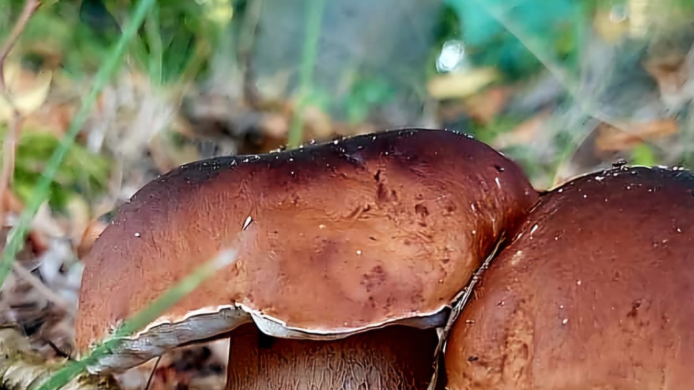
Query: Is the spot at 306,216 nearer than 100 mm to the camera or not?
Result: no
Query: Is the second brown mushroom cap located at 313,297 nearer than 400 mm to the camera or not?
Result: yes
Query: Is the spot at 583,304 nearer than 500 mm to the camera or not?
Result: yes
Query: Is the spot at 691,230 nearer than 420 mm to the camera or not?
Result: yes
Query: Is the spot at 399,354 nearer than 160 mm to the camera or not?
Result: no
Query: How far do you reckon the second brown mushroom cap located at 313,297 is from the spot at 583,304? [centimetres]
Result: ~5.2 cm
